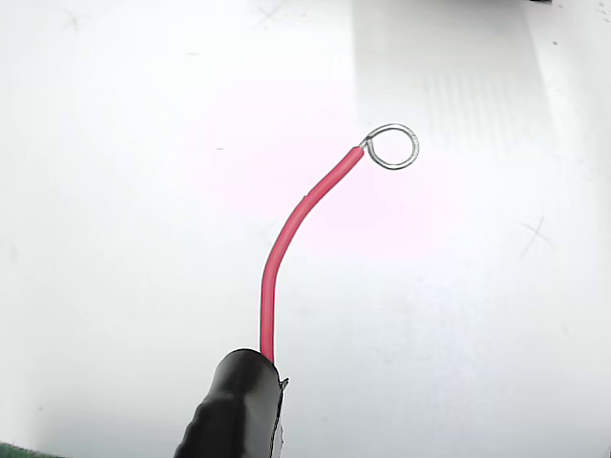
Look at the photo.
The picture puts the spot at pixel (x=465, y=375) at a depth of 23.1 cm.
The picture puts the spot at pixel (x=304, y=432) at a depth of 22.1 cm.
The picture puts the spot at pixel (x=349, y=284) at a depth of 24.5 cm.
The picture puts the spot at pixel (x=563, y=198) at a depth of 26.1 cm.
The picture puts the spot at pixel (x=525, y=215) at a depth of 25.8 cm.
